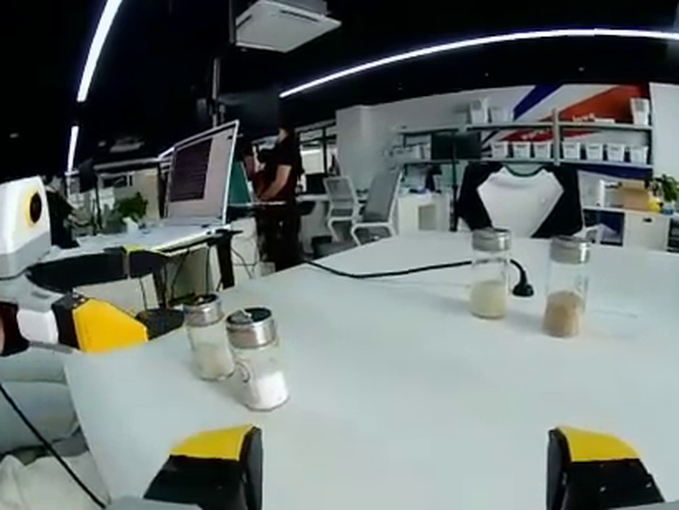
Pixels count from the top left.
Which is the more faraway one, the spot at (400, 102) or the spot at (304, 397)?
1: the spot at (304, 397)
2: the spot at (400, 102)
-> 2
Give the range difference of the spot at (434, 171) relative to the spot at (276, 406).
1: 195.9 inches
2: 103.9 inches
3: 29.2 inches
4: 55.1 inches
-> 1
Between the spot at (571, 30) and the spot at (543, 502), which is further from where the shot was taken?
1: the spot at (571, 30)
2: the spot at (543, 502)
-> 1
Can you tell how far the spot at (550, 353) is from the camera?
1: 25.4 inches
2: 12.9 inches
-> 2
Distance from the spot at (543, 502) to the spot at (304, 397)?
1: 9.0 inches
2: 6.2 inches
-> 1
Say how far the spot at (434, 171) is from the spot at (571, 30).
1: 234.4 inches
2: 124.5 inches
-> 2
